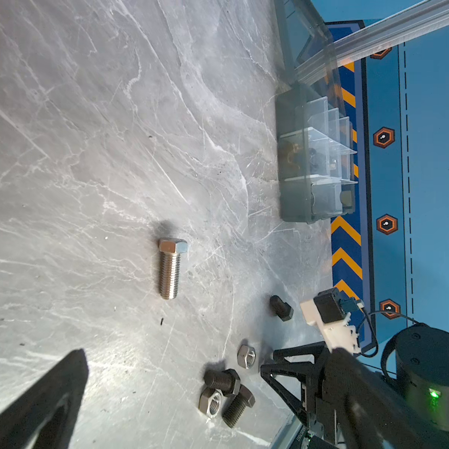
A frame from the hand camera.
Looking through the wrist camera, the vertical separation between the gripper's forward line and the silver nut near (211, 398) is 19.0 centimeters down.
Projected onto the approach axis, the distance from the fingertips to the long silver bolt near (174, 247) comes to 12.3 centimeters.
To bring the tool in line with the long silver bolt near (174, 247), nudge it left.
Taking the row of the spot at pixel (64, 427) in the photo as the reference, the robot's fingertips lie above it.
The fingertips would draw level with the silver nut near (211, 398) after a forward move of 9.8 centimeters.
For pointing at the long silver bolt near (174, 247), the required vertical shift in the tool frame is down.
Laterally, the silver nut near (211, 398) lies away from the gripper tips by 0.5 centimeters right.
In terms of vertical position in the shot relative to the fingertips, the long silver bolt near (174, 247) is further up.
